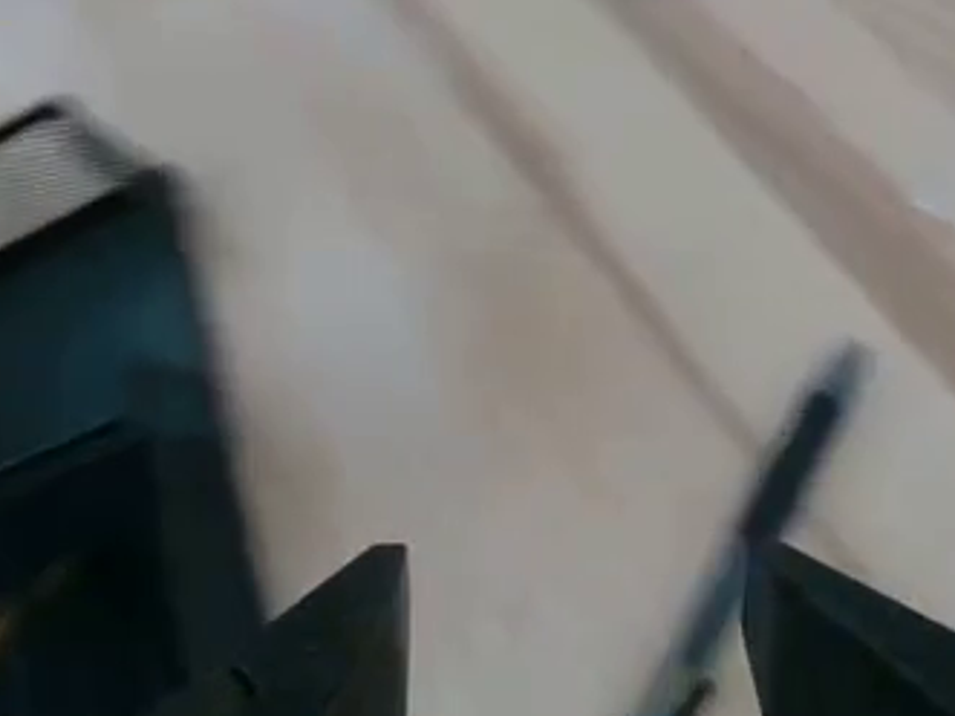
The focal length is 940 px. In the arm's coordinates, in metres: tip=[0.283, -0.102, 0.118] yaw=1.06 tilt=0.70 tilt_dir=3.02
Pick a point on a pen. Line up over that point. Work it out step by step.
Pen: at (719, 616)
Going straight down, the gripper lands at: (693, 631)
Offset right in the picture ≈ 0.007 m
Offset up in the picture ≈ 0.003 m
Picture right, in the arm's axes = (cos(yaw), sin(yaw)) = (cos(1.06), sin(1.06)) = (0.489, 0.872)
Picture up, in the arm's axes = (-sin(yaw), cos(yaw)) = (-0.872, 0.489)
Move = offset right × picture right + offset up × picture up = 0.007 × (0.489, 0.872) + 0.003 × (-0.872, 0.489) = (0.001, 0.008) m
Goal = tip + move = (0.283, -0.102) + (0.001, 0.008) = (0.284, -0.094) m
Distance to move = √(0.001² + 0.008²) = 0.008 m
Already lined up (within 0.02 m)? 0.008 < 0.02, so yes
